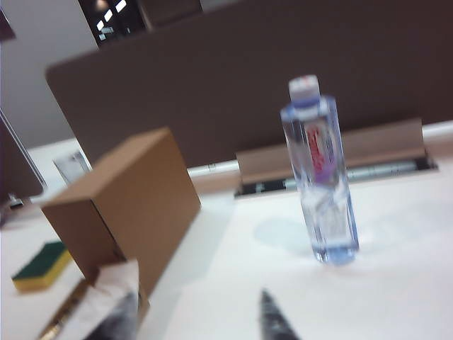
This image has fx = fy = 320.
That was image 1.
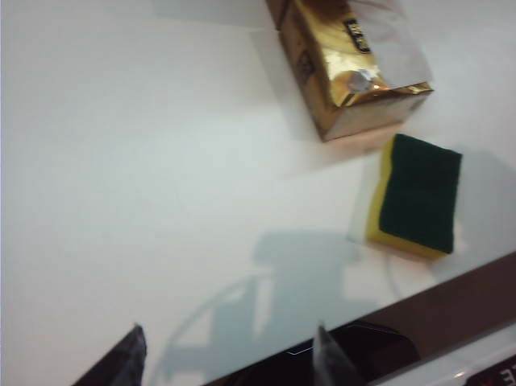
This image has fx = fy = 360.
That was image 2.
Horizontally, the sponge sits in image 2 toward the right.
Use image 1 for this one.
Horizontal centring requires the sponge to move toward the right.
